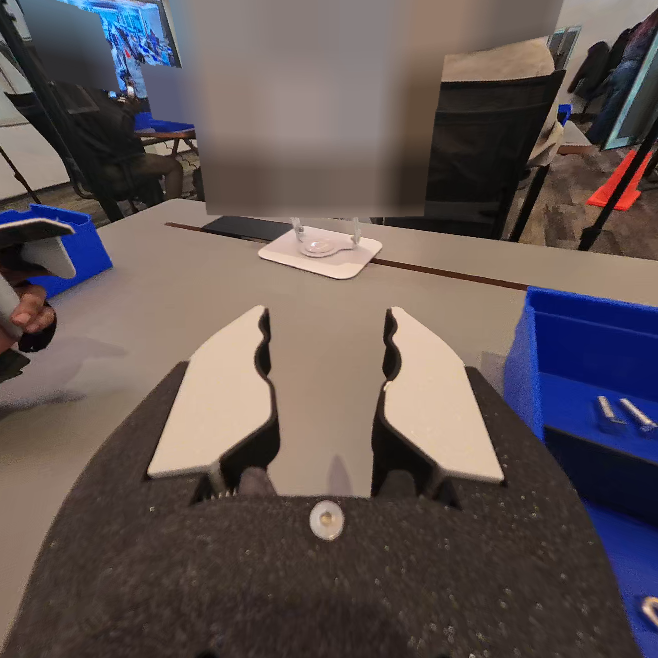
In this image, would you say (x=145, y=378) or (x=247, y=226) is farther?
(x=247, y=226)

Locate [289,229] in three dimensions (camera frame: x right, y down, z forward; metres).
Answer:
(-0.096, -0.240, 0.666)

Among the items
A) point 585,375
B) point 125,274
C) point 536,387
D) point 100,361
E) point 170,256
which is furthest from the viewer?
point 170,256

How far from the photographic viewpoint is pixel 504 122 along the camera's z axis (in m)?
0.853

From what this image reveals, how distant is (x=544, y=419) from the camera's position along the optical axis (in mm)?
278

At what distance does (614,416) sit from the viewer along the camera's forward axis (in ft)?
0.866

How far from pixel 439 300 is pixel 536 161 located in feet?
3.332

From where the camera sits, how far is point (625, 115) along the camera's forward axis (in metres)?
0.710

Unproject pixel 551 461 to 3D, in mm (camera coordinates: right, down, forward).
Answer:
(51, 30, 64)

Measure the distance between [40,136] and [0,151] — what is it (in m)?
2.648

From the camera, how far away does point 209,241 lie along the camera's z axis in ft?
2.105

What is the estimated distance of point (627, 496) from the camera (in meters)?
0.203

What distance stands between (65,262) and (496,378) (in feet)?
1.572

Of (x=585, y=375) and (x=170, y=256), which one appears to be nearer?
(x=585, y=375)

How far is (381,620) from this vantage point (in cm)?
3.9

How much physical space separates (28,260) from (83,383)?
15.5 cm

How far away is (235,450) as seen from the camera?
64mm
